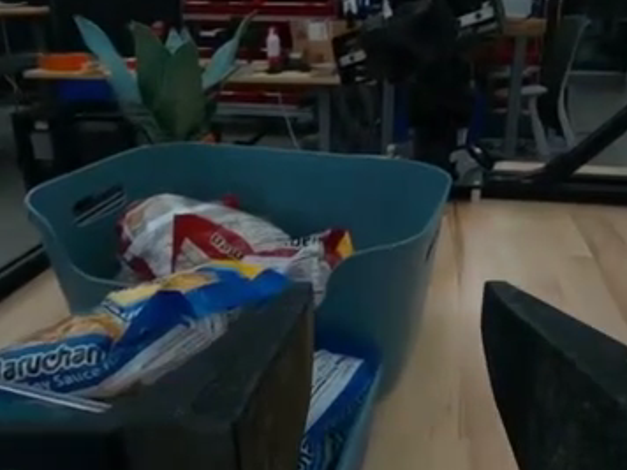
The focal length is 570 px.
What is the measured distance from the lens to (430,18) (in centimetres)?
51.4

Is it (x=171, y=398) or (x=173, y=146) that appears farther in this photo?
(x=173, y=146)

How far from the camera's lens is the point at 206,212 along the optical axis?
1.388 feet

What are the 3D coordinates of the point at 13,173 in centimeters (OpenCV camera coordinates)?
(-180.7, -37.6, 356.0)

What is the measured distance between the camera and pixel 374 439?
13.06 inches

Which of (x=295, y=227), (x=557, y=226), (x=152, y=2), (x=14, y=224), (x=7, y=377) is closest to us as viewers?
(x=7, y=377)

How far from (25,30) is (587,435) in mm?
4203

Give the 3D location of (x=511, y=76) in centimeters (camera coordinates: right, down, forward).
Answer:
(94.9, -75.8, 263.4)

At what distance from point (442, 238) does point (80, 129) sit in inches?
97.76

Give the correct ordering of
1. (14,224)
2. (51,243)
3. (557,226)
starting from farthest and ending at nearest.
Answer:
1. (14,224)
2. (557,226)
3. (51,243)

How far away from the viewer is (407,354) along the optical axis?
1.231ft

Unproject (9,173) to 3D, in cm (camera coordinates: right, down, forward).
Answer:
(-183.0, -37.7, 356.6)

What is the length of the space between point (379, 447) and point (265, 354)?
274mm

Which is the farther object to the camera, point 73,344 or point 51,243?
point 51,243

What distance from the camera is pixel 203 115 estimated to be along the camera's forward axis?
0.61m

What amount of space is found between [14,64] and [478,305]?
371.6 centimetres

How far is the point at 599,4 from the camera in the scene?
174.03 inches

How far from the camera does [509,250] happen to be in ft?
1.88

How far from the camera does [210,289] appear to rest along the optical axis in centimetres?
27.6

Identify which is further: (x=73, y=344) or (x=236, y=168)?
(x=236, y=168)

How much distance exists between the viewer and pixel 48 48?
143.03 inches

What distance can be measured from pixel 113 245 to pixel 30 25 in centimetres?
376.4

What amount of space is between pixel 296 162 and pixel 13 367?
289 mm
